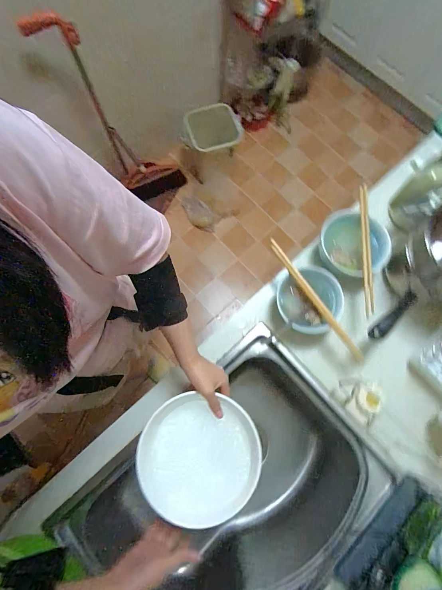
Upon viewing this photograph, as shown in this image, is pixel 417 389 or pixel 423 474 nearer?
pixel 423 474

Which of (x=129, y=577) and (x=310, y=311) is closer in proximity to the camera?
(x=129, y=577)

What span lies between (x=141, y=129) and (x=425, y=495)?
1.542 m

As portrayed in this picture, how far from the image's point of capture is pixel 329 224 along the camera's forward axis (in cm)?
62.9

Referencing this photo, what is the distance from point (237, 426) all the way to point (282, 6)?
1.349 m

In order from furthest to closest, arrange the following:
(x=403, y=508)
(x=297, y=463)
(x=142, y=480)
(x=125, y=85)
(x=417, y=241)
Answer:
1. (x=125, y=85)
2. (x=297, y=463)
3. (x=417, y=241)
4. (x=403, y=508)
5. (x=142, y=480)

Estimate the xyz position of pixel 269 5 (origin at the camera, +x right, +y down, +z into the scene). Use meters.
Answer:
(0.170, -1.013, 0.985)

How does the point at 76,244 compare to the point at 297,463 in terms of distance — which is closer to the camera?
the point at 76,244

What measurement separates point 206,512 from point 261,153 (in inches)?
64.72

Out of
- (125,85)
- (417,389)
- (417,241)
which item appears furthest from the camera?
(125,85)

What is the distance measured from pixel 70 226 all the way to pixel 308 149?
5.182 feet

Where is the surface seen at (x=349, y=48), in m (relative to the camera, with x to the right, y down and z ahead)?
(0.660, -1.266, 1.448)

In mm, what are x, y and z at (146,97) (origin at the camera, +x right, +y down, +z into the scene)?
(-293, -775, 1103)

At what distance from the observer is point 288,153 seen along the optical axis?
1.523 meters

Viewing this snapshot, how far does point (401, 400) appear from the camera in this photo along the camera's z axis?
1.937 feet

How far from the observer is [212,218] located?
4.833 feet

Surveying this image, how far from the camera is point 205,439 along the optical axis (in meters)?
0.498

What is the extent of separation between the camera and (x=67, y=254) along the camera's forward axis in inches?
10.43

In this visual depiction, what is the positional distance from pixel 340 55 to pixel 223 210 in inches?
35.25

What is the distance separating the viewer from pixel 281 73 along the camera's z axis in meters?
1.315

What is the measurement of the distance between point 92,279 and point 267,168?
4.845 feet

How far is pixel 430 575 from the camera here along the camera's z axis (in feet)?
1.370

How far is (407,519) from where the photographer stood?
20.04 inches
